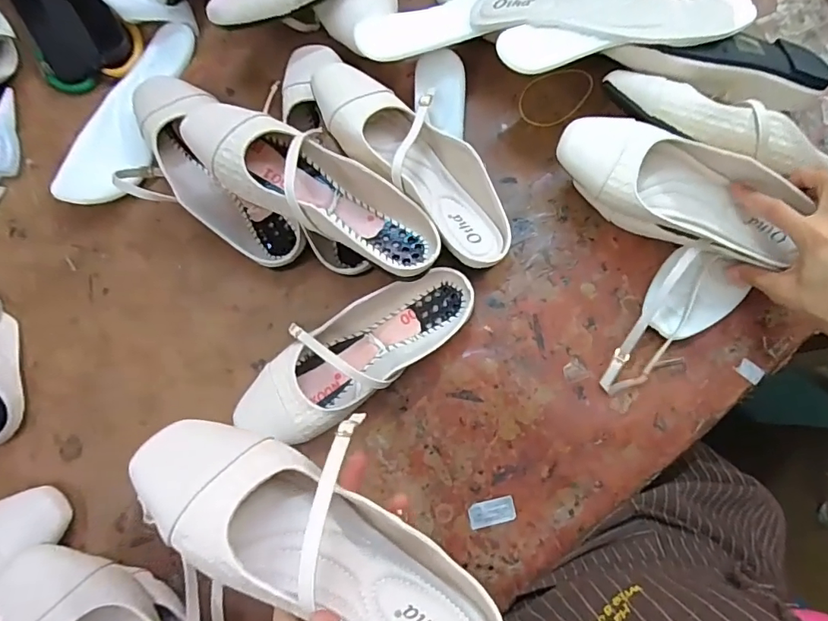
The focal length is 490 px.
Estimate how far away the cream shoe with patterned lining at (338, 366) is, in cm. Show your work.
Edge pixels: (242, 428), (454, 269)
Physical size across the line of sight ~ 23.5 cm
Size in the image = sqrt((454 - 242)**2 + (428 - 269)**2) = 265 px
Depth = focal length * physical size / size in the image = 490 * 23.5 / 265 = 43.5 cm
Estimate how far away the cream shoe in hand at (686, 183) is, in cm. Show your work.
Edge pixels: (564, 131), (813, 212)
Physical size across the line of sight ~ 23.0 cm
Size in the image = sqrt((813 - 564)**2 + (212 - 131)**2) = 262 px
Depth = focal length * physical size / size in the image = 490 * 23.0 / 262 = 43.0 cm
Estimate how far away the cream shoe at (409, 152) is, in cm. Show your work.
Edge pixels: (320, 67), (510, 246)
Physical size across the line of sight ~ 23.7 cm
Size in the image = sqrt((510 - 320)**2 + (246 - 67)**2) = 261 px
Depth = focal length * physical size / size in the image = 490 * 23.7 / 261 = 44.5 cm
